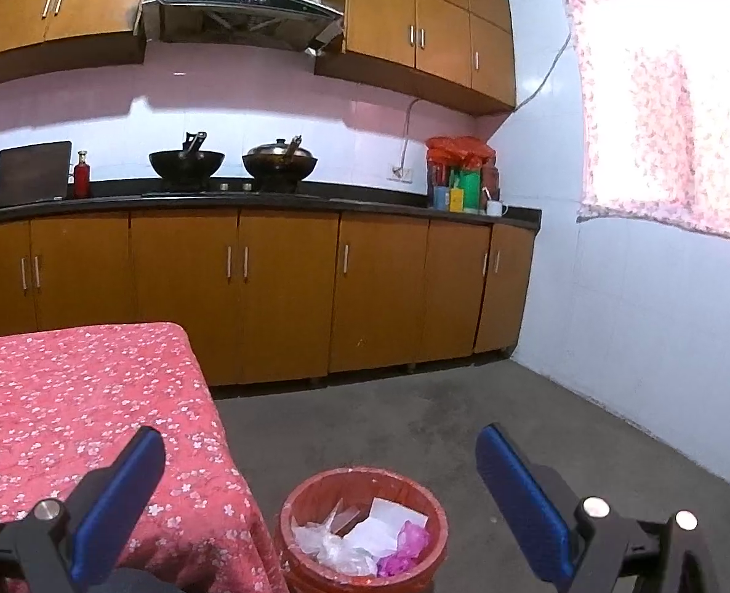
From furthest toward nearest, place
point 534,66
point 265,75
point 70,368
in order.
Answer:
point 534,66 → point 265,75 → point 70,368

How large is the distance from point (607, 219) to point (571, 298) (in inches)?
17.97

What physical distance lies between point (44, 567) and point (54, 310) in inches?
54.11

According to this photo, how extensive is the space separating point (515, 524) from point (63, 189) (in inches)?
76.16

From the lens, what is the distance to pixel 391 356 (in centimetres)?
168.8

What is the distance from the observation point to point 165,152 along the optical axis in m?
1.22

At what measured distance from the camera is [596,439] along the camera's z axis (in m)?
1.28

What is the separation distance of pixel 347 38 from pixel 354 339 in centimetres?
137.2

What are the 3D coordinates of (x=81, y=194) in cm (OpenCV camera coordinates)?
(-126.0, -50.0, 131.6)

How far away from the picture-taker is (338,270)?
4.810ft

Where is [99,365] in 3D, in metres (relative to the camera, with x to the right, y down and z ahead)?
(-0.414, 0.102, 0.480)

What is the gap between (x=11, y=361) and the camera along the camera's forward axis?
0.42 m

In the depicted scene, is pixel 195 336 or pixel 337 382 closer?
pixel 195 336

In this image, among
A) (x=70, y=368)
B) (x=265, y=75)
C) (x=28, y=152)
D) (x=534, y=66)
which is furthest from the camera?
(x=534, y=66)

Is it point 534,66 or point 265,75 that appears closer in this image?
point 265,75

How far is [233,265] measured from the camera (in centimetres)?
127.1

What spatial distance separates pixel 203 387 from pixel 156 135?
5.071ft

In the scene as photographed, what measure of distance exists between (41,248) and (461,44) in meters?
2.19

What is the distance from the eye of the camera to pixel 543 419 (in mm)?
1449

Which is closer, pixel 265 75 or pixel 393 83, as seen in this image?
pixel 265 75

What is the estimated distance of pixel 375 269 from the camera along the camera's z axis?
60.60 inches

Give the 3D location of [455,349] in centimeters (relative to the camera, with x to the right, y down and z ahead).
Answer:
(45.7, 25.8, 186.0)

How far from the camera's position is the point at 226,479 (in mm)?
306
